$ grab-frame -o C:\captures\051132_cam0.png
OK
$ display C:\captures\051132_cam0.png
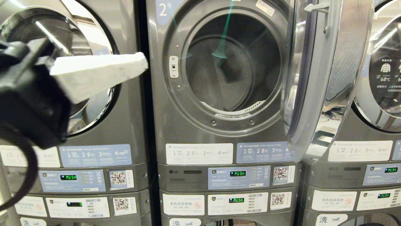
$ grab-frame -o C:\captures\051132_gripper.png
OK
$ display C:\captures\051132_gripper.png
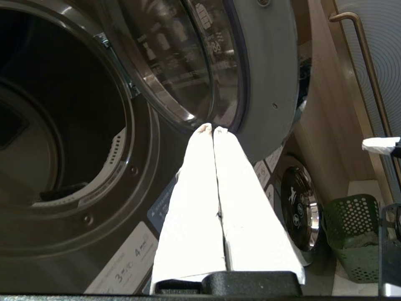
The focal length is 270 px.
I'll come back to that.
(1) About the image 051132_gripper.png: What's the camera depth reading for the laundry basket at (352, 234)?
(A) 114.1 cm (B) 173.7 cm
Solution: B
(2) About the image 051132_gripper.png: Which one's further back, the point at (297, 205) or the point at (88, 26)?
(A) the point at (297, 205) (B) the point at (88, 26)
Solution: A
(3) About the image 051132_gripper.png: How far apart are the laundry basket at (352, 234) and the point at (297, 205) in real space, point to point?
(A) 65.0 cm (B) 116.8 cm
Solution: A
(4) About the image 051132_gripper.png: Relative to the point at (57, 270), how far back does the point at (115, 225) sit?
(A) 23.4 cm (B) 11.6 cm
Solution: B
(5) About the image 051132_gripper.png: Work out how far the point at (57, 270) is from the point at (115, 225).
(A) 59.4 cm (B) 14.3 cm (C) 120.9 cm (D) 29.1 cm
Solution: B
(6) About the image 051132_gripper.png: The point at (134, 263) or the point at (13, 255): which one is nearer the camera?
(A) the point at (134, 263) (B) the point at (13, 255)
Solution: B
